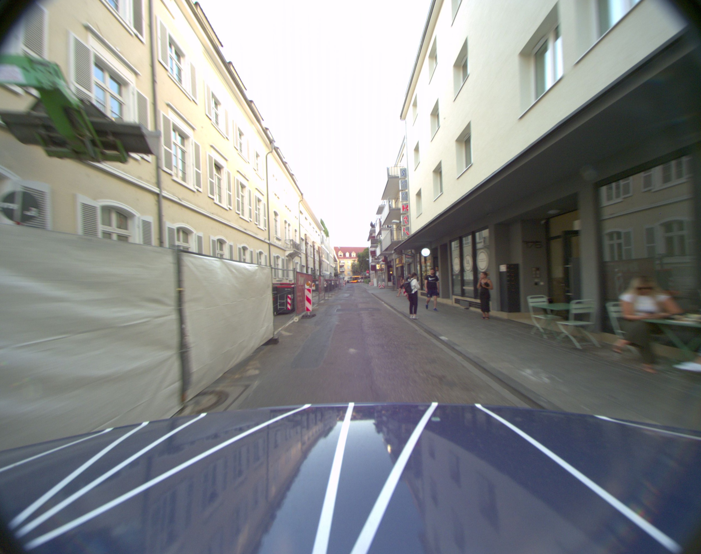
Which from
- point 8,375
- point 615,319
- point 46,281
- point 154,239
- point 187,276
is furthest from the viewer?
point 154,239

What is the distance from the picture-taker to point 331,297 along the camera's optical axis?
2339 centimetres

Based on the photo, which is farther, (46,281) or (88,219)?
(88,219)

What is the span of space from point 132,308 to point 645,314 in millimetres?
6453

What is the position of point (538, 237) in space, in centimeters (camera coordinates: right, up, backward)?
(571, 130, -755)

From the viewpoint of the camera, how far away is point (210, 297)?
3.41 metres

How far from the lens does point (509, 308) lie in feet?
25.6

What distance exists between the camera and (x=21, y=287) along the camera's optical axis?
4.88 ft

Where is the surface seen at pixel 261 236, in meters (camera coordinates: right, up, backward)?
(-6.88, 3.27, -18.69)

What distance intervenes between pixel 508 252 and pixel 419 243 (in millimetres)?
6472

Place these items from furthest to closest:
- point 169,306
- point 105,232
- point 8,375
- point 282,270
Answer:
point 282,270 > point 105,232 > point 169,306 > point 8,375

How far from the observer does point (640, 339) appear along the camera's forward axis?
3420mm

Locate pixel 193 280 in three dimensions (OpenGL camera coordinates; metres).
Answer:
(-1.97, -0.01, -3.07)

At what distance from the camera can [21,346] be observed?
57.8 inches

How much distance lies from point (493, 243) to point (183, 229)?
38.6 feet

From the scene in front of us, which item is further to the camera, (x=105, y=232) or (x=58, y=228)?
(x=105, y=232)

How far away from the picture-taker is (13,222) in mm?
4683

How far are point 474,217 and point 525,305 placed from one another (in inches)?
126

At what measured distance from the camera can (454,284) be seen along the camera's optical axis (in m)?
11.9

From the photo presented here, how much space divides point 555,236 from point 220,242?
14.4m

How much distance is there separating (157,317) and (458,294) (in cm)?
1179

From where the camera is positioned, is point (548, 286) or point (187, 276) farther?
point (548, 286)

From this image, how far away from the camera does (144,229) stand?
813 centimetres
